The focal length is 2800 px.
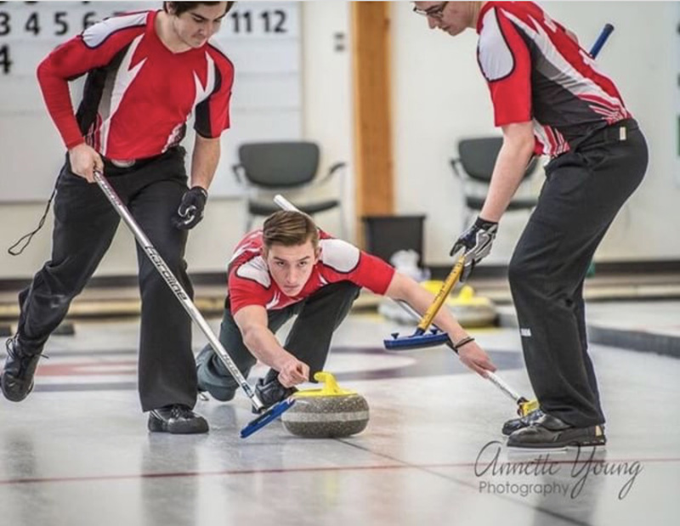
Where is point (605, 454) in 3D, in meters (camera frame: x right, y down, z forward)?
(0.64, 0.46, 6.78)

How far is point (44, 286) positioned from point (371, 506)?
9.97 ft

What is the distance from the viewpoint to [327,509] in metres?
5.48

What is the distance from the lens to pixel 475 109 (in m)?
20.9

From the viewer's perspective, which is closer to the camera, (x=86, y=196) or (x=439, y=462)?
(x=439, y=462)

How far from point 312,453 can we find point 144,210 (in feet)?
4.09

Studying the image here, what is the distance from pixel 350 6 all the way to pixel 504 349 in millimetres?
8079

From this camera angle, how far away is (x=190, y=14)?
24.1ft

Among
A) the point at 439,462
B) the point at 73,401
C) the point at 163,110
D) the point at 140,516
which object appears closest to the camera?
the point at 140,516

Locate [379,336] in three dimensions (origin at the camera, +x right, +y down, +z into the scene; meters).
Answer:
(0.21, 0.39, 14.77)

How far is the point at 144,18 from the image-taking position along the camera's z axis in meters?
7.70

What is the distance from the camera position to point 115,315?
18.6 m

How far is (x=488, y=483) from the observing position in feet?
19.6

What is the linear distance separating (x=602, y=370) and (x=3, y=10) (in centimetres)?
908

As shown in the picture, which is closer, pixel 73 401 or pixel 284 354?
pixel 284 354

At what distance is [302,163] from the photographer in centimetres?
2006

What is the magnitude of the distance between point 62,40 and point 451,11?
12.8 metres

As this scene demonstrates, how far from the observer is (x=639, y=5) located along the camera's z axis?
21.2m

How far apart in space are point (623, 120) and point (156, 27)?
1.48m

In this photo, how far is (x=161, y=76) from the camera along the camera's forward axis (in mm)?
7754

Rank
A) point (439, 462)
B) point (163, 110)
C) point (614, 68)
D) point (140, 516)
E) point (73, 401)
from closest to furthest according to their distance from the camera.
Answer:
point (140, 516) < point (439, 462) < point (163, 110) < point (73, 401) < point (614, 68)

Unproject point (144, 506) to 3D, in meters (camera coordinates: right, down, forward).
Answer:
(-0.39, 0.49, 5.61)

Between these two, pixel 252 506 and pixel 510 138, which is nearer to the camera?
pixel 252 506
